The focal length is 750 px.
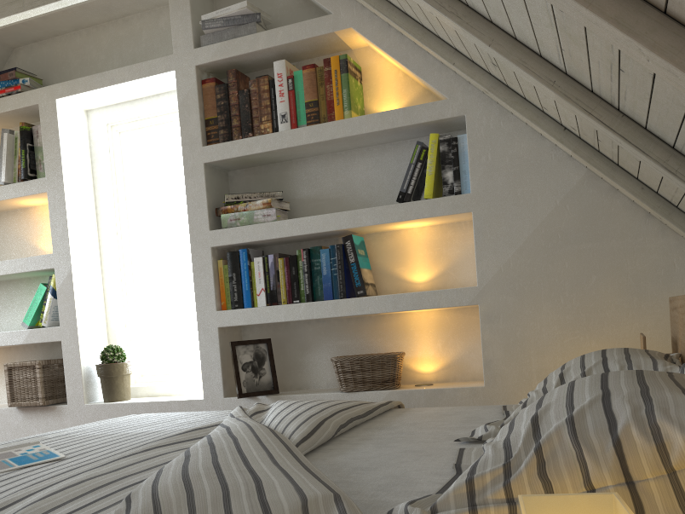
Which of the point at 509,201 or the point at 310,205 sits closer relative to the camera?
the point at 509,201

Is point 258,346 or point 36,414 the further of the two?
point 36,414

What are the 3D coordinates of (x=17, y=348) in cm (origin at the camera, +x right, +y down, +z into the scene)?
(-159, 44, 357)

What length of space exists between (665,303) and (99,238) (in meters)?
2.38

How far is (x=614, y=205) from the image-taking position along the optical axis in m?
2.51

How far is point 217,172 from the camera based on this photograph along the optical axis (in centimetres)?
314

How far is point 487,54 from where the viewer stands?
195 centimetres

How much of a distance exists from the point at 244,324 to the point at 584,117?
1.73m

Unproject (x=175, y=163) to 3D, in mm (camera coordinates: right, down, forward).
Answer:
(-766, -425, 3503)

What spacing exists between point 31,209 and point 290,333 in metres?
1.47

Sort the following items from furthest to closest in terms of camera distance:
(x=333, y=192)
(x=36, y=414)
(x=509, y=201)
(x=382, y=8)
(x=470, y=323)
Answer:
(x=36, y=414)
(x=333, y=192)
(x=470, y=323)
(x=509, y=201)
(x=382, y=8)

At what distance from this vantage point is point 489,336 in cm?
262

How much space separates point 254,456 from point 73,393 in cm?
232

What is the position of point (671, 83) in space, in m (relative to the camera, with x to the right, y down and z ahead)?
(0.39, -0.20, 0.96)

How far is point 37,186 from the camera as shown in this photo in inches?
131

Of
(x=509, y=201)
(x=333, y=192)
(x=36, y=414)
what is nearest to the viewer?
(x=509, y=201)

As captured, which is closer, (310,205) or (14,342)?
(310,205)

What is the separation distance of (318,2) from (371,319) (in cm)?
119

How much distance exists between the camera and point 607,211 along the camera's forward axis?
2.52 meters

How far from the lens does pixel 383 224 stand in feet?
9.14

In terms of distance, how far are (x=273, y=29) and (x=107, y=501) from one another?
2223 mm

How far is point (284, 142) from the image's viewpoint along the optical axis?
2.92 m

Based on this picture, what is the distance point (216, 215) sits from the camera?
3.04 meters
